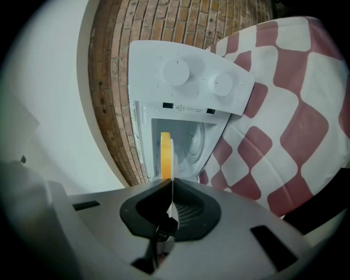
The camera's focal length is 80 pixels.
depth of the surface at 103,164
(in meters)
0.605 metres

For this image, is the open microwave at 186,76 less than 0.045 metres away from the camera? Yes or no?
no

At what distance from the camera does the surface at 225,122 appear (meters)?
0.201 metres

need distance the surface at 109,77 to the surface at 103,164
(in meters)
0.707 metres

